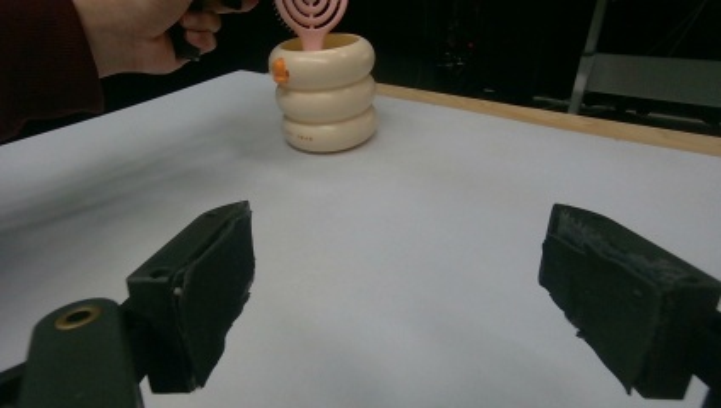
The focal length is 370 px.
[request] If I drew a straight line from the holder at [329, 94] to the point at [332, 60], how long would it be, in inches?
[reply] 1.2 in
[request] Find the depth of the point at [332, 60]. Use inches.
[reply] 12.7 in
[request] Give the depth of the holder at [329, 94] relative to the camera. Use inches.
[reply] 13.3 in
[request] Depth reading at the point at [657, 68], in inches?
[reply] 52.7 in
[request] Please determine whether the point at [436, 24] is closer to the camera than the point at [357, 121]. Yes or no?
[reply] no
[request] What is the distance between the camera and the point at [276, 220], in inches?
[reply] 11.4 in
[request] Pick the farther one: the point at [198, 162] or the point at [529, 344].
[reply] the point at [198, 162]
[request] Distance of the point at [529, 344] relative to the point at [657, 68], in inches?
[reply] 63.9 in
